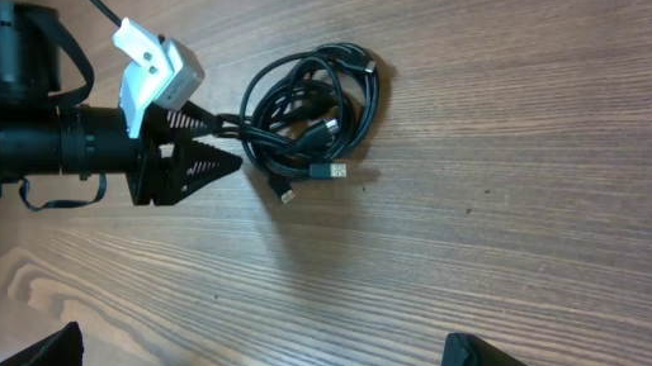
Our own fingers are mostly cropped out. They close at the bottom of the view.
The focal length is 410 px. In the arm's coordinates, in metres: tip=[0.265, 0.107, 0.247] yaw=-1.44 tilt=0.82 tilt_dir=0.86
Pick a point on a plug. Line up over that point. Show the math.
Plug: pixel (320, 170)
Going straight down, the gripper lands at: (473, 293)
Gap right in the image ≈ -0.114 m
Gap up in the image ≈ 0.105 m
Image right, in the arm's axes = (cos(yaw), sin(yaw)) = (cos(-1.44), sin(-1.44)) = (0.130, -0.991)
Image up, in the arm's axes = (-sin(yaw), cos(yaw)) = (0.991, 0.130)
Move = gap right · image right + gap up · image up = -0.114 · (0.130, -0.991) + 0.105 · (0.991, 0.130) = (0.089, 0.127) m
Goal = tip + move = (0.265, 0.107) + (0.089, 0.127) = (0.354, 0.234) m
Length of the move = √(0.089² + 0.127²) = 0.155 m
Lined up to begin with (within 0.02 m)? 0.155 ≥ 0.02, so no
